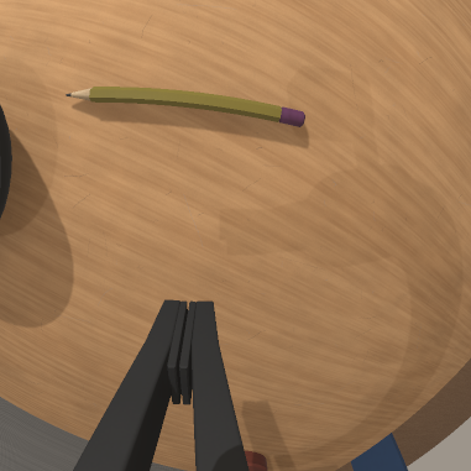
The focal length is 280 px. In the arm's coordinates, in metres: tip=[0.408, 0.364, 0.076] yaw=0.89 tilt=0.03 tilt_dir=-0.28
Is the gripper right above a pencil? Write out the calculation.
Pencil: pixel (192, 101)
Going straight down, the gripper lands at: (199, 246)
Gap right in the image: about -0.003 m
Gap up in the image: about 0.084 m
Image right, in the arm's axes = (cos(yaw), sin(yaw)) = (cos(0.89), sin(0.89)) = (0.629, 0.777)
Image up, in the arm's axes = (-sin(yaw), cos(yaw)) = (-0.777, 0.629)
Move = gap right * image right + gap up * image up = -0.003 * (0.629, 0.777) + 0.084 * (-0.777, 0.629) = (-0.067, 0.051) m
Goal = tip + move = (0.408, 0.364) + (-0.067, 0.051) = (0.341, 0.415) m
Distance to move = sqrt((-0.067)^2 + 0.051^2) = 0.084 m
Lined up (within 0.02 m)? 0.084 >= 0.02, so no
